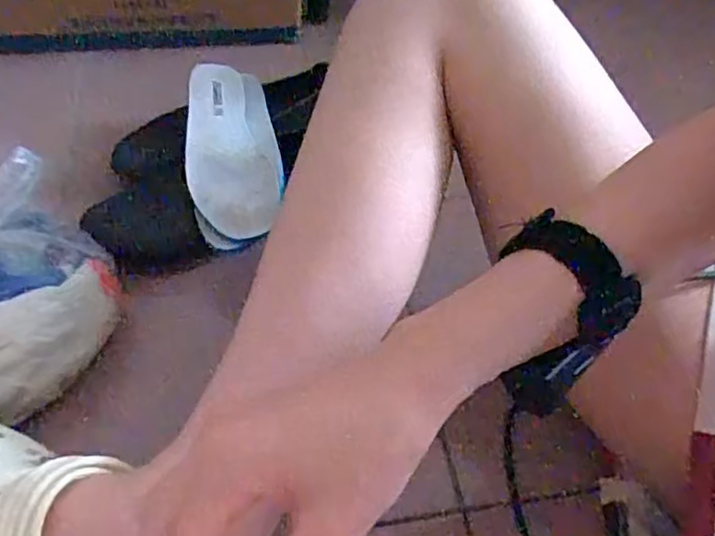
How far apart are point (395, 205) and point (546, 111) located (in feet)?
0.403

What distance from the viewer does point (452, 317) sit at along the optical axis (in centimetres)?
30.2

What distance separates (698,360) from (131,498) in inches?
13.45

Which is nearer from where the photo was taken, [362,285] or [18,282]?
[362,285]

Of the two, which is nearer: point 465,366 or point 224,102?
point 465,366

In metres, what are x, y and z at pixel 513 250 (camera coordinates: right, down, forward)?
(0.076, -0.009, 0.328)

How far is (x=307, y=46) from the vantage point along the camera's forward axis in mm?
914

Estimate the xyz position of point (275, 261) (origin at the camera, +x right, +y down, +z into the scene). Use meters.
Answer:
(-0.052, -0.006, 0.422)

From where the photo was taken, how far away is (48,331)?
465 millimetres

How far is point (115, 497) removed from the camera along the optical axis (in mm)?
373

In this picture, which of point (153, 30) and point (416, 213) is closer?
point (416, 213)

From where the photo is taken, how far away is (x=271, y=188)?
592mm

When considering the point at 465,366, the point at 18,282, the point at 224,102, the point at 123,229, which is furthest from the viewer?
the point at 224,102

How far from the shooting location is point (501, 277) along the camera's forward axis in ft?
1.004

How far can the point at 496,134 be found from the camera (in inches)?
17.78

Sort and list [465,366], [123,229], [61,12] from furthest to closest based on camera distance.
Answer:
1. [61,12]
2. [123,229]
3. [465,366]

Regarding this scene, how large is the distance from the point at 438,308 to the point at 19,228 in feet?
1.190

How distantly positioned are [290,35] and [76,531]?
2.239 feet

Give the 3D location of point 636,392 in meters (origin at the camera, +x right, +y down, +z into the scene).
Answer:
(0.177, 0.078, 0.434)

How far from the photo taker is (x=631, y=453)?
43.9cm

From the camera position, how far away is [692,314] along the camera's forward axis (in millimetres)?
420

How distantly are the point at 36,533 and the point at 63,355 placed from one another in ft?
0.505

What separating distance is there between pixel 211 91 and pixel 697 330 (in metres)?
0.488
